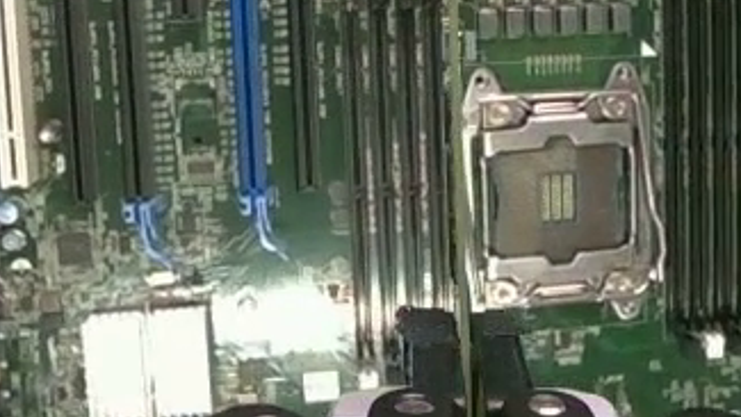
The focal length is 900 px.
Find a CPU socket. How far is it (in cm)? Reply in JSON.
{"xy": [559, 174], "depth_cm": 35.0}
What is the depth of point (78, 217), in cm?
33.1
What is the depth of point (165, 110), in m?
0.33
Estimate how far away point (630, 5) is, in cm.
35.1
